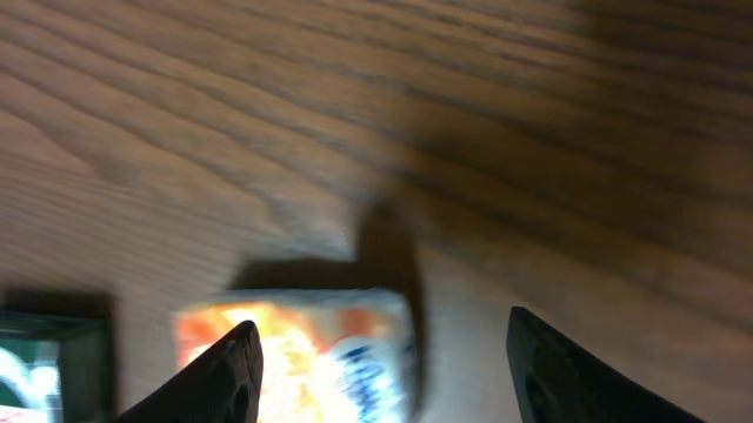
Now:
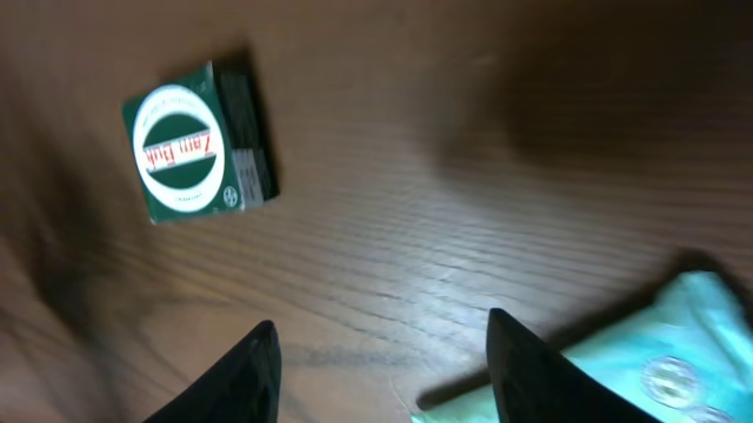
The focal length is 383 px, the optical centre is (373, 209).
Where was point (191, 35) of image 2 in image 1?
[45, 252]
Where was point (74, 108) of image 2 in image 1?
out of view
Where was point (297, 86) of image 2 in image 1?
[157, 351]
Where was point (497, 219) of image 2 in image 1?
out of view
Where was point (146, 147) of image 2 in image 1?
out of view
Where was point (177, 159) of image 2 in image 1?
out of view
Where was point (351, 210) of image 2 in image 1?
out of view
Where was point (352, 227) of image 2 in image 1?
out of view
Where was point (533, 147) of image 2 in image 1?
out of view
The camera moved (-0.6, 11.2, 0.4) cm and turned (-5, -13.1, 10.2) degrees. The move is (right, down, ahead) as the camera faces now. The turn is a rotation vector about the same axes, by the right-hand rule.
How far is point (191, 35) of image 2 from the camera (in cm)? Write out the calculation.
In image 1: (45, 252)
Lens distortion: small
Corrected for the turn = (45, 252) rotated by (5, 13.1, -10.2) degrees = (183, 256)
Shift in y = 256 - 35 = 221 px
Pixels from centre = 256 - 209 = 47 px
Depth = (focal length · move down - pixels from centre · move ahead) / shift = (383 · 11.2 - 47 · 0.4) / 221 = (4289.6 - 18.8) / 221 = 4270.8 / 221 = 19.3 cm
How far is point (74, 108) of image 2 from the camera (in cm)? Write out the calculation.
In image 1: out of view, so can't triangulate
Estimated depth ≈ 23.4 cm
